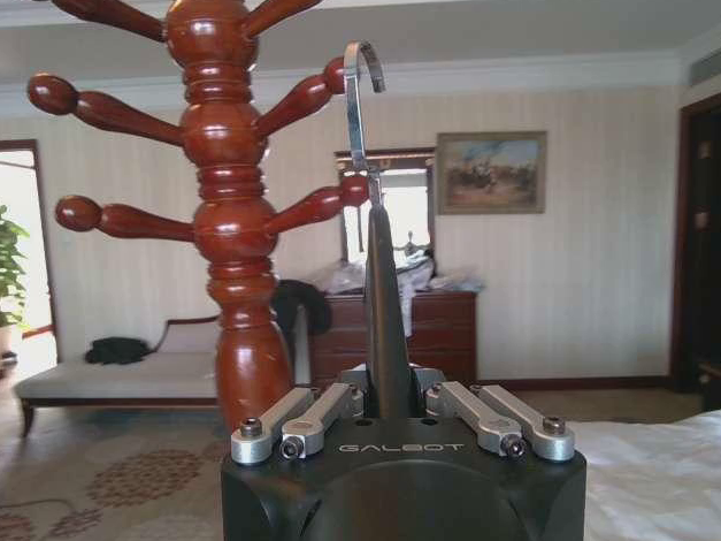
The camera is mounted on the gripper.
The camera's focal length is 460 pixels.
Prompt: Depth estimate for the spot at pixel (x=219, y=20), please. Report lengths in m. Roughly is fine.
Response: Approximately 0.40 m.

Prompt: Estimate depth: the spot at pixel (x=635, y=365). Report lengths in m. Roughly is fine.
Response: The spot at pixel (x=635, y=365) sits about 3.51 m away.

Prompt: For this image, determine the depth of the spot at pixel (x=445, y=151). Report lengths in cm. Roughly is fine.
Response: Roughly 342 cm from the viewpoint.

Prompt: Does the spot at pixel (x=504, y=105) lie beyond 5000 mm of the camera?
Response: nope

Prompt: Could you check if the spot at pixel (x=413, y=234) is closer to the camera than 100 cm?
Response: nope

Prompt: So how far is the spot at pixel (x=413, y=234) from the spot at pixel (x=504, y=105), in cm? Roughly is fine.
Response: roughly 117 cm

